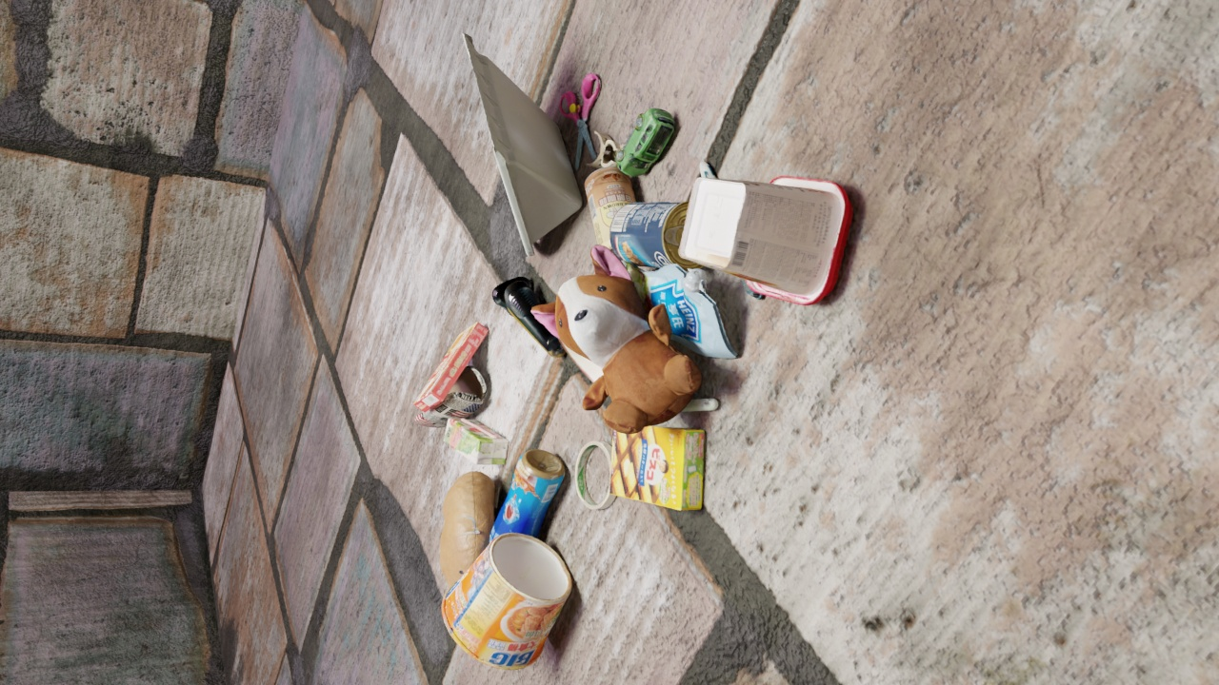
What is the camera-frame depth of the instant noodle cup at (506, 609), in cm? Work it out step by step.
Edge pixels: (542, 542), (472, 657)
True span across the view ≈ 17.5 cm
Span in pixels = √((542 − 472)² + (657 − 542)²) = 135 px
Focal length ≈ 870 px
Depth = focal length × true span / span in pixels = 870 × 17.5 / 135 = 112.8 cm
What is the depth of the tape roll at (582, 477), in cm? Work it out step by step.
Edge pixels: (591, 441), (598, 510)
True span across the view ≈ 8.7 cm
Span in pixels = √((598 − 591)² + (510 − 441)²) = 69 px
Depth = focal length × true span / span in pixels = 870 × 8.7 / 69 = 109.7 cm
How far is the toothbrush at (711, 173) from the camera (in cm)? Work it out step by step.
Edge pixels: (702, 160), (756, 299)
True span across the view ≈ 15.9 cm
Span in pixels = √((756 − 702)² + (299 − 160)²) = 149 px
Depth = focal length × true span / span in pixels = 870 × 15.9 / 149 = 92.8 cm
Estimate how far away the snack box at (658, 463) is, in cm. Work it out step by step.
Edge pixels: (611, 468), (705, 468)
True span across the view ≈ 10.6 cm
Span in pixels = 705 − 611 = 94 px
Depth = focal length × true span / span in pixels = 870 × 10.6 / 94 = 98.1 cm
